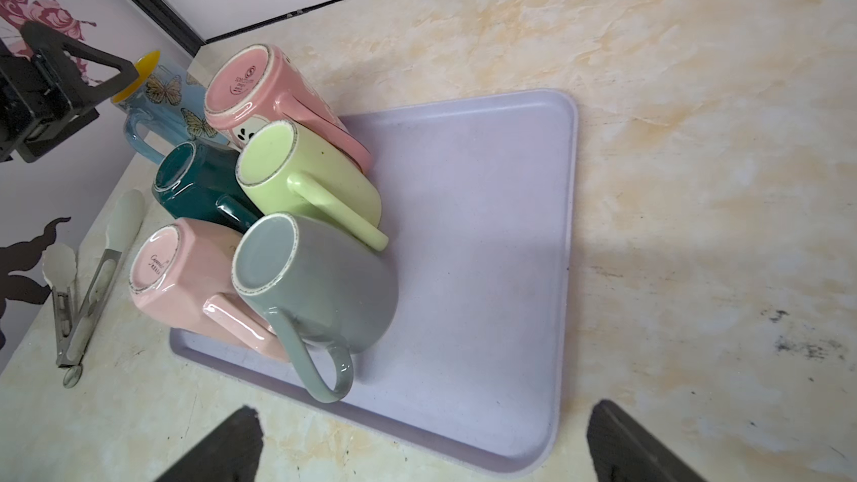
the pale green mug at column 297, row 175 depth (from camera): 9.6 in
the tray at column 456, row 386 left/right of gripper: Right
EE vertical move in image to aim at the pale green mug at column 297, row 175: Up
fingertips → the pink ceramic mug at column 182, row 289: 8.3 in
